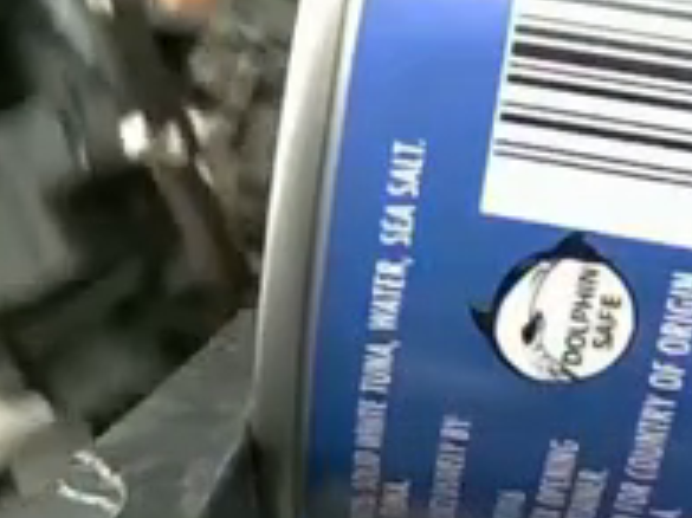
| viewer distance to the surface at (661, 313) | 7.4 cm |
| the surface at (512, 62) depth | 7.3 cm |
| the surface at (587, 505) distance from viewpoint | 8.2 cm |
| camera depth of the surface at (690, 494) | 7.9 cm |
